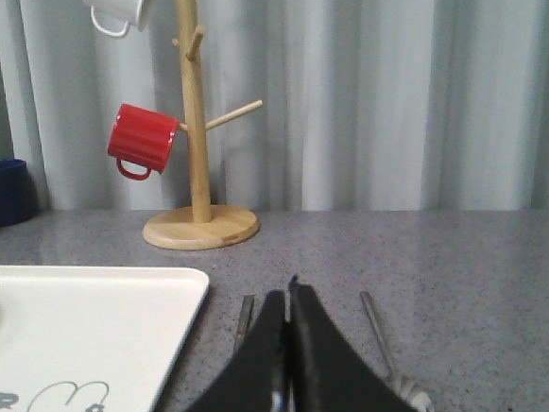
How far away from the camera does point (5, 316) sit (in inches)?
16.32

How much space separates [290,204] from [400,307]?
1.023 ft

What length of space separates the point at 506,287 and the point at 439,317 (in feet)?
0.316

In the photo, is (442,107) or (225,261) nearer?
(225,261)

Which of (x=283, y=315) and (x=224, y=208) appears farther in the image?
(x=224, y=208)

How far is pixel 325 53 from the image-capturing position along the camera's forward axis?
61.9cm

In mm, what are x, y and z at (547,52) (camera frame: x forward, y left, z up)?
(614, -363, 204)

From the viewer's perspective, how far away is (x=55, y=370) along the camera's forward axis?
34.0 cm

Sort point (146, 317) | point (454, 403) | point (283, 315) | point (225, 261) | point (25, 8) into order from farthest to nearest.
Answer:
point (25, 8) → point (225, 261) → point (146, 317) → point (454, 403) → point (283, 315)

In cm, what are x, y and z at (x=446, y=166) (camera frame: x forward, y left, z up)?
(67.7, -25.1, 5.7)

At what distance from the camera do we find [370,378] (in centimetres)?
7.5

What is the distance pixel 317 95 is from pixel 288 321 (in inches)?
22.36

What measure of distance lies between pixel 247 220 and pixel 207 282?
0.184m

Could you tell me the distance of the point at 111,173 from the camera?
28.41 inches

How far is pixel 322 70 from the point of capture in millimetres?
625

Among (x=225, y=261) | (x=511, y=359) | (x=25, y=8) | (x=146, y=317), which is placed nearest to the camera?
(x=511, y=359)

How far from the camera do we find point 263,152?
683 millimetres

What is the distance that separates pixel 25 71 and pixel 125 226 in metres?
0.271

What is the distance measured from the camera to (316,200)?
685 mm

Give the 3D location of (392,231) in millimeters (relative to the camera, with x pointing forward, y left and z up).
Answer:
(599, -152, -33)

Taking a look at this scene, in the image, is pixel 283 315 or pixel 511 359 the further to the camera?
pixel 511 359

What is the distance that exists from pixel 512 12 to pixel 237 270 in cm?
48.4

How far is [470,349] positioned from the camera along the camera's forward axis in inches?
14.06
